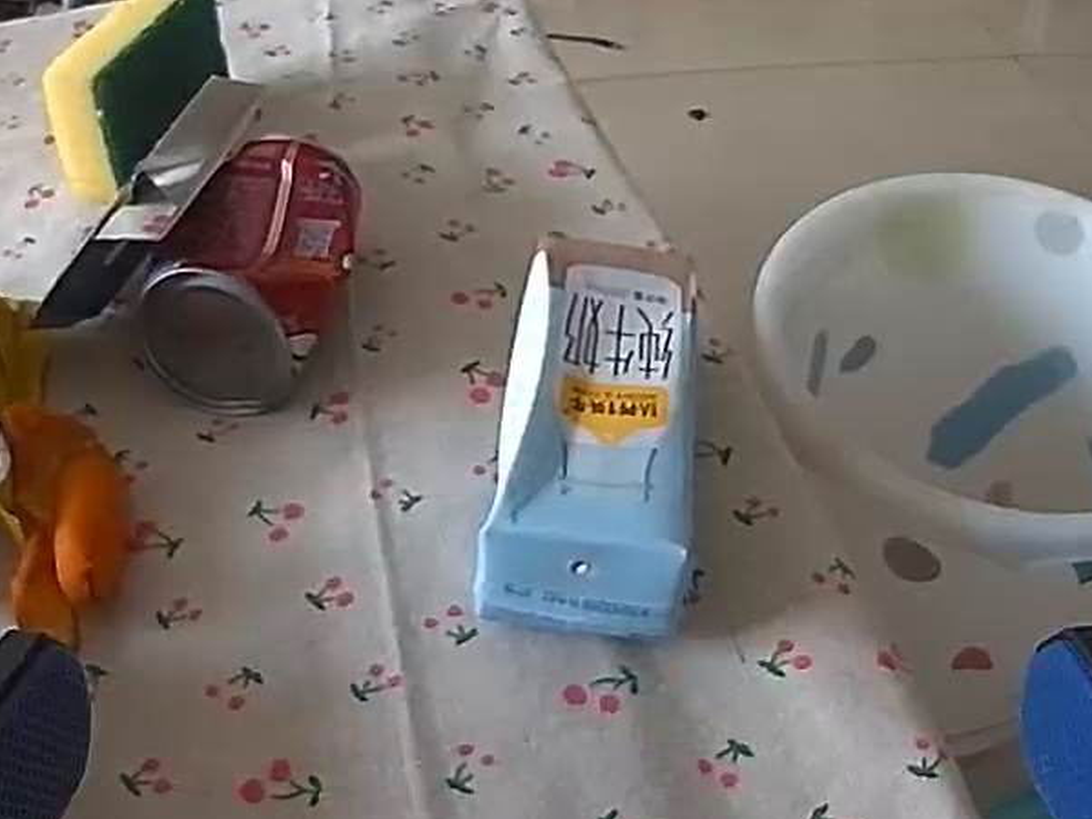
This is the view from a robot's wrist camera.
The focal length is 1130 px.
To keep a napkin apart from the white bin located at x=1010, y=387, which side of the photo, left or right, should it be placed on? -> Left
Scanning this image right to left, as in Arabic, would you reach the white bin located at x=1010, y=387 after or before the centre? -> Before
